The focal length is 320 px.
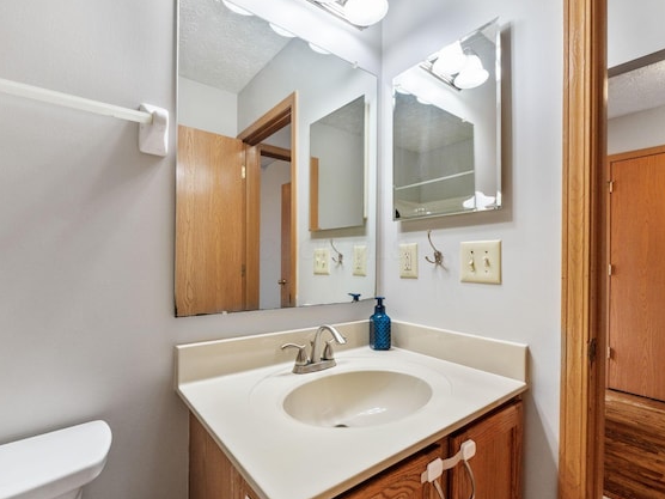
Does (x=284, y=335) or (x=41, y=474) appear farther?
(x=284, y=335)

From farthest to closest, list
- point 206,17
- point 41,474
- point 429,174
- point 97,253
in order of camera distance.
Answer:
1. point 429,174
2. point 206,17
3. point 97,253
4. point 41,474

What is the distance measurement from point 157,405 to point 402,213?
950 millimetres

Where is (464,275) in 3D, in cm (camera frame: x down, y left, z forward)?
(8, -41, 100)

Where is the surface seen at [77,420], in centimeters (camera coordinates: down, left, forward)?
(37, 56, 70)

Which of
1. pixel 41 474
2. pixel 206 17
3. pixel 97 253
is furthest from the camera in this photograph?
pixel 206 17

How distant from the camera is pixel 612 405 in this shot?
7.84 ft

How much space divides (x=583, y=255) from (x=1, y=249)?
126 cm

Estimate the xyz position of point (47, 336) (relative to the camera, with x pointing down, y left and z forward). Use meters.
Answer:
(0.18, 0.60, 0.68)

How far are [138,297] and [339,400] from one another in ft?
1.99

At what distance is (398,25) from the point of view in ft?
4.07

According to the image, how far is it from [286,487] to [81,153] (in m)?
0.79

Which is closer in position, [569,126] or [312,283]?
[569,126]

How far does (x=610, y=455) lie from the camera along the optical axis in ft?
5.84

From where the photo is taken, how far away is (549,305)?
2.74 feet

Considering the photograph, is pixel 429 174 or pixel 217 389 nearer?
pixel 217 389

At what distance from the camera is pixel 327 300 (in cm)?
115

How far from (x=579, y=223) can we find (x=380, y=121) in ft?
2.63

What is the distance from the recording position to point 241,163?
97cm

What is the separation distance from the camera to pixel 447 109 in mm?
1060

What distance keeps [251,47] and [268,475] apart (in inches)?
43.0

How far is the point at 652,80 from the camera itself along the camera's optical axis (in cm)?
212

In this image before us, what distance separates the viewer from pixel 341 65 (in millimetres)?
1202
